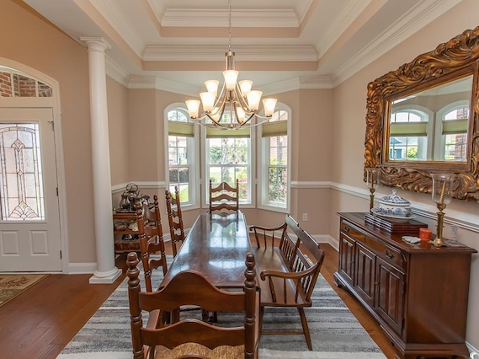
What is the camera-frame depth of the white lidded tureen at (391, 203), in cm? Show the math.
Edge pixels: (371, 209), (411, 209)
True span across the view ≈ 33.4 cm
Span in the image = 411 − 371 = 40 px
Focal length ≈ 260 px
Distance from the camera = focal length × true span / span in the image = 260 × 33.4 / 40 = 217.1 cm
